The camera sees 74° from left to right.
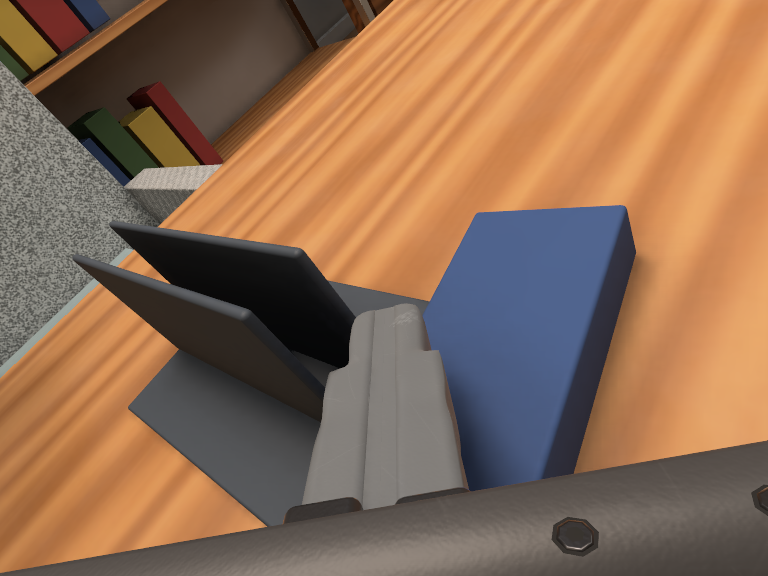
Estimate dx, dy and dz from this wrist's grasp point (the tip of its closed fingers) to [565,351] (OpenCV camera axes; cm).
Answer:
(5.0, 0.4, -0.4)

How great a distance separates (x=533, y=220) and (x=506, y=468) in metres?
0.098

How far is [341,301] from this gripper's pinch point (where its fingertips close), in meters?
0.022

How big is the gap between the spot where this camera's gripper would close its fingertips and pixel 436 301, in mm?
41

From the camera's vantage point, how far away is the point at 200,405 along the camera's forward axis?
24.9 cm

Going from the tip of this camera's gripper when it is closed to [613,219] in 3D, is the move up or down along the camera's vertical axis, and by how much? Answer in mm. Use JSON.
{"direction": "up", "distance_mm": 38}

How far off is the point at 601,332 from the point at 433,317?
0.056 meters

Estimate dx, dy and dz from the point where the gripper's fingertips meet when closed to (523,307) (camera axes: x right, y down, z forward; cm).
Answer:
(4.3, -0.8, 1.4)

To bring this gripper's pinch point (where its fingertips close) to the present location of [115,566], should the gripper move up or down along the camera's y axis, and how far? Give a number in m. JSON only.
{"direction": "down", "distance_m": 0.022}

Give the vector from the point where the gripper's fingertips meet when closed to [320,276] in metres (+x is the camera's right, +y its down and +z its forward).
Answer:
(-0.022, -0.018, 0.002)

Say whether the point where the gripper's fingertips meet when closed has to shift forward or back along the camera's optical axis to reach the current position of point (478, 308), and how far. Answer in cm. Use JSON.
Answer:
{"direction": "forward", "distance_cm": 2.3}

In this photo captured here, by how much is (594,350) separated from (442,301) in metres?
0.055

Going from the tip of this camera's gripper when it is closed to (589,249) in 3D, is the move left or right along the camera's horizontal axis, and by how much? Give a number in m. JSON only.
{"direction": "right", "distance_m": 0.067}

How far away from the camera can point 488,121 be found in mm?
314

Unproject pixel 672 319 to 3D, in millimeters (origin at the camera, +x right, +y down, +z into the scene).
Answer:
(95, 10, 167)

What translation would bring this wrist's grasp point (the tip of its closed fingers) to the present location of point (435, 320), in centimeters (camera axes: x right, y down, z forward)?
(1.6, -0.3, 2.9)

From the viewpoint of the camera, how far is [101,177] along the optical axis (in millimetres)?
924

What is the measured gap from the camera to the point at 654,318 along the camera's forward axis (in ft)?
0.557

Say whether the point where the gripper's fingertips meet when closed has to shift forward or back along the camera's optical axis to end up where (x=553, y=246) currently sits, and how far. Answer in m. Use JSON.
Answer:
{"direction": "forward", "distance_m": 0.027}

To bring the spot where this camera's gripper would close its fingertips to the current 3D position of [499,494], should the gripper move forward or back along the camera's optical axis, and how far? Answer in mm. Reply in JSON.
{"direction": "back", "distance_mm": 91}
